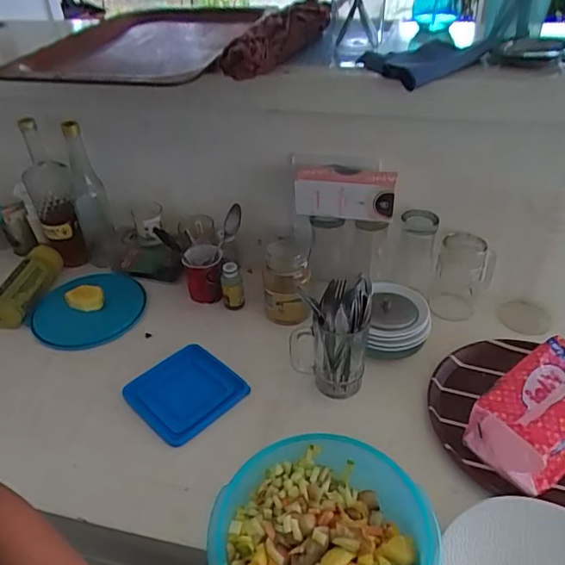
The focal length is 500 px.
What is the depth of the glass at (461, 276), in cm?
84.1
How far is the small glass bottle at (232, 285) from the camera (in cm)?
85.6
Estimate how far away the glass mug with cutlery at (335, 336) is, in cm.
69.9
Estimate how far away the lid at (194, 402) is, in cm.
72.7
